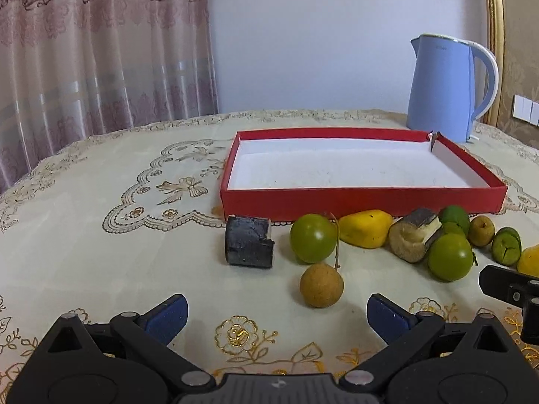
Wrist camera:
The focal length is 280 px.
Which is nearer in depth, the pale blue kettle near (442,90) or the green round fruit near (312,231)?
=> green round fruit
